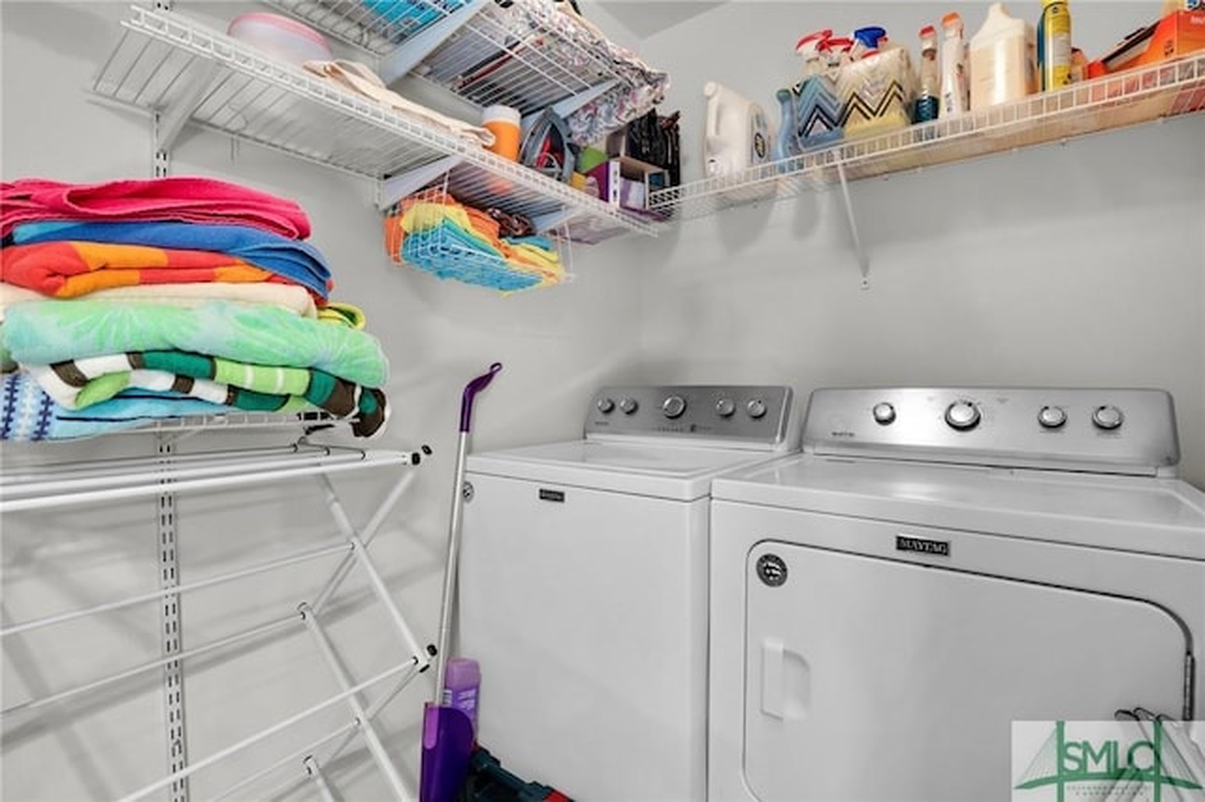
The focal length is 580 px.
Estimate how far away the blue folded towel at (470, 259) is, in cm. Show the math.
Edges: (407, 235), (535, 286)
True span ≈ 33.3 cm
Span in the image = √((535 - 407)² + (286 - 235)²) = 138 px
Depth = focal length × true span / span in the image = 580 × 33.3 / 138 = 140.0 cm
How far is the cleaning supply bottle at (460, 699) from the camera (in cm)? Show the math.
Edges: (477, 662), (473, 728)
True span ≈ 18.0 cm
Span in the image = √((477 - 473)² + (728 - 662)²) = 66 px
Depth = focal length × true span / span in the image = 580 × 18.0 / 66 = 158.2 cm
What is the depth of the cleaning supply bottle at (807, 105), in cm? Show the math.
Edges: (807, 34), (807, 152)
True span ≈ 31.8 cm
Span in the image = 152 - 34 = 118 px
Depth = focal length × true span / span in the image = 580 × 31.8 / 118 = 156.3 cm
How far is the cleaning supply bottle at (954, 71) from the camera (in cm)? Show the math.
Edges: (954, 11), (954, 117)
True span ≈ 25.6 cm
Span in the image = 117 - 11 = 106 px
Depth = focal length × true span / span in the image = 580 × 25.6 / 106 = 140.1 cm
